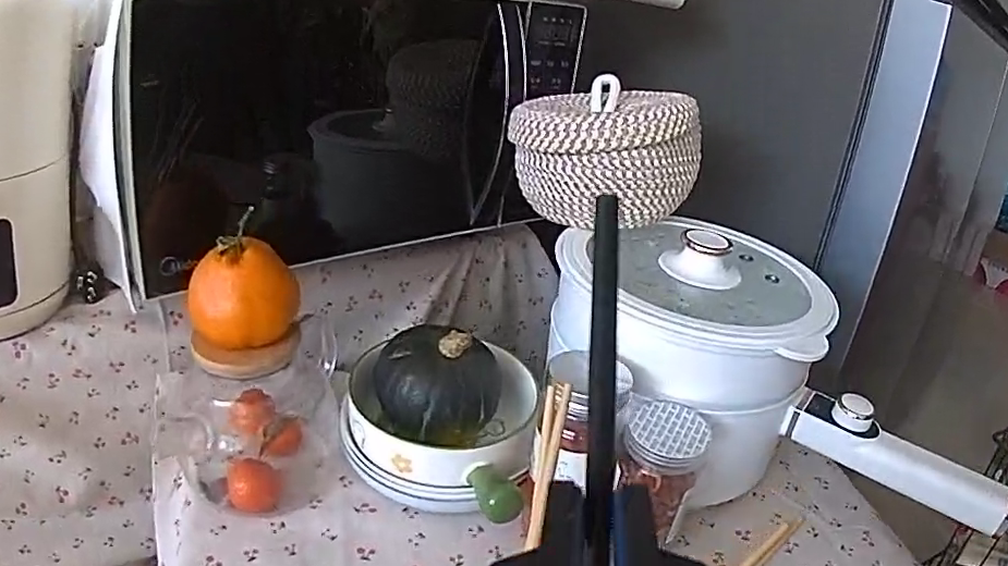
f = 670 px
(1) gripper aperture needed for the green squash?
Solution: Just about 97 millimetres.
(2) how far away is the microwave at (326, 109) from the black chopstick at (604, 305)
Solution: Approximately 450 millimetres.
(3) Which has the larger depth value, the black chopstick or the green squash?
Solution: The green squash is the more distant one.
